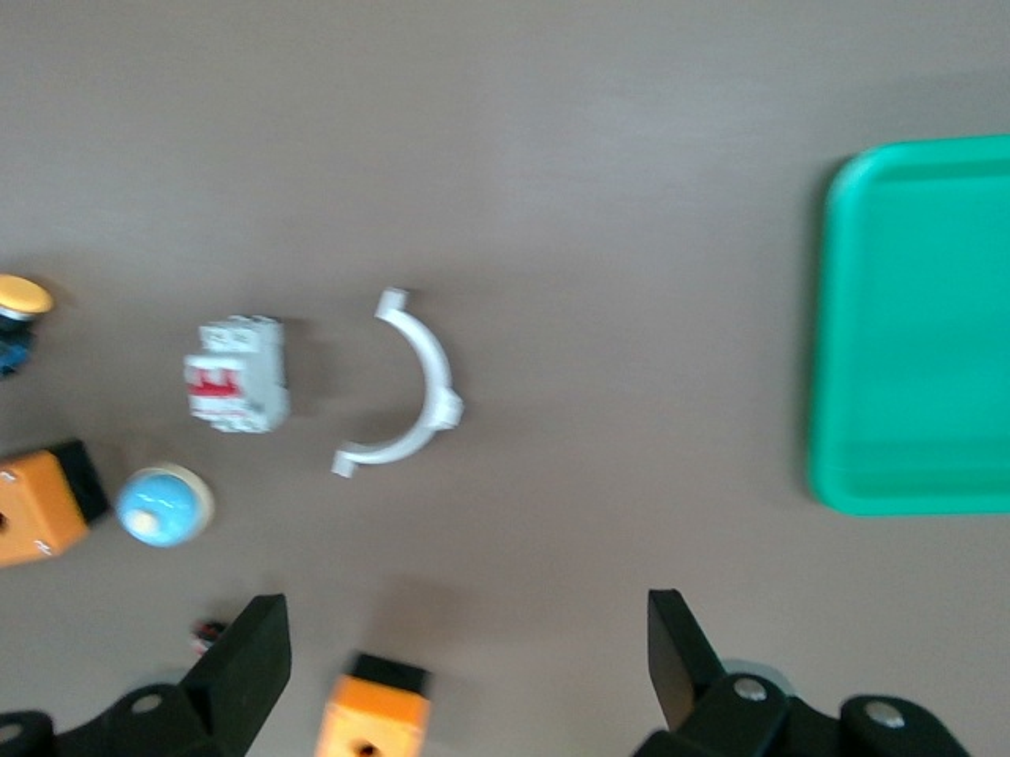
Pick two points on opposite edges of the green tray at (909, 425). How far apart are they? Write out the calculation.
Real span ≈ 26.3 cm
Opposite edges: (909, 144), (909, 514)
Span in pixels = 514 - 144 = 370 px
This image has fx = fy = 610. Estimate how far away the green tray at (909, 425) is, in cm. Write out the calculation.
Depth = focal length · real span / span in pixels = 610 · 26.3 / 370 = 43.4 cm
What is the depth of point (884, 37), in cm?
39.6
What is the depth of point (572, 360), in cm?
46.4
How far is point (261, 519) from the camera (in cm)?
51.5
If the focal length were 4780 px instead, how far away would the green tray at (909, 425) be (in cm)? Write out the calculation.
Depth = focal length · real span / span in pixels = 4780 · 26.3 / 370 = 339.8 cm
